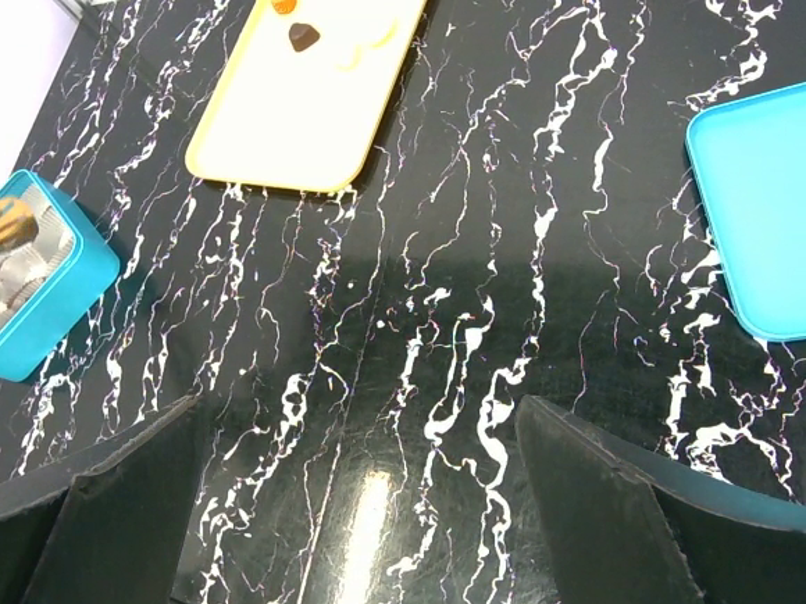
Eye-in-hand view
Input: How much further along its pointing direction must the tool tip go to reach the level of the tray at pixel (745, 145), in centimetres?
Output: It's 28.1 cm.
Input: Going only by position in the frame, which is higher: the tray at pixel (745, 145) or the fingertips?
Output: In the frame, the tray at pixel (745, 145) appears higher than the fingertips.
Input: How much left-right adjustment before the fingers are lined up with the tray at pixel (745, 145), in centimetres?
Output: 28.1 cm to the right to line up with the tray at pixel (745, 145).
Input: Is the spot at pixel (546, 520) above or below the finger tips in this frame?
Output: In the frame, the spot at pixel (546, 520) is below the finger tips.
